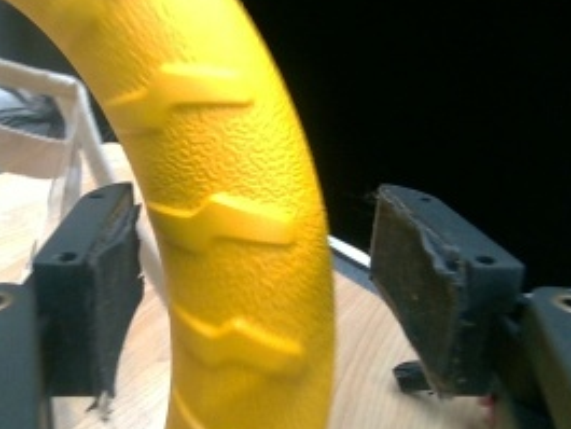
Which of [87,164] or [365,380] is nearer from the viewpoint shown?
[87,164]

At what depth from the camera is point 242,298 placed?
97 mm

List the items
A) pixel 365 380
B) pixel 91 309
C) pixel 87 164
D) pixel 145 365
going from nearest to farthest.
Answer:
1. pixel 91 309
2. pixel 87 164
3. pixel 145 365
4. pixel 365 380

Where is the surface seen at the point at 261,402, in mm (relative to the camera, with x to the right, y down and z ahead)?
(-5, 40, 98)

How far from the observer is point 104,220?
3.39 inches

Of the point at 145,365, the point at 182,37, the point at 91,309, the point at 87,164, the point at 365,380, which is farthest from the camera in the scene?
the point at 365,380

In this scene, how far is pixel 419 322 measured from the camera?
96mm

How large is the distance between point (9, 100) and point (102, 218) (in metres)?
2.119

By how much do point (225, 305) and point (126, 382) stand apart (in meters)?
0.247

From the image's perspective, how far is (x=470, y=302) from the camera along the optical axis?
8.3 cm

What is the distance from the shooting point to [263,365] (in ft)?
0.316

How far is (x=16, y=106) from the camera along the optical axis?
5.891 feet

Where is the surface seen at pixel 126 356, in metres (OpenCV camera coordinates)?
(-0.114, 0.102, 0.321)

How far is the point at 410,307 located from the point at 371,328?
1.117ft

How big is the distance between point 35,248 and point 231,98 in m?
0.345

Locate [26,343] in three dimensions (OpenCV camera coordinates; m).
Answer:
(-0.036, 0.018, 0.060)

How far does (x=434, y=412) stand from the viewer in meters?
0.368

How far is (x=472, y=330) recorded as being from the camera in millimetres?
85

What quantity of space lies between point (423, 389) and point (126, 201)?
332mm

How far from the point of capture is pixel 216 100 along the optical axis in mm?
97

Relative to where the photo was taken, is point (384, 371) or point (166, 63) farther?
point (384, 371)

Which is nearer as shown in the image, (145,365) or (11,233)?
(145,365)

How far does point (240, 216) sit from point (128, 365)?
0.866ft
